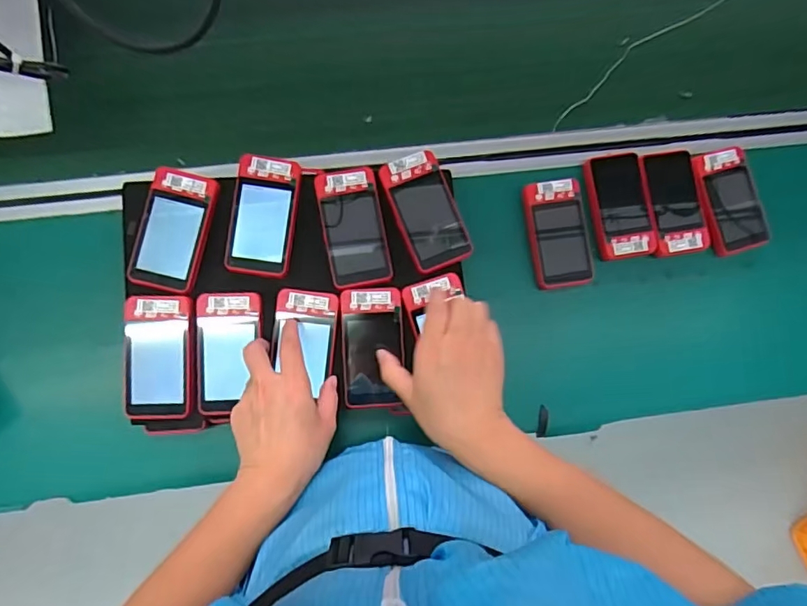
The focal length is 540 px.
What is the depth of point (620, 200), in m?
0.614
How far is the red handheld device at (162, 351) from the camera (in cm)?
53.8
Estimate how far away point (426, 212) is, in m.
0.557
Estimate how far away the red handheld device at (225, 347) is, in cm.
54.1
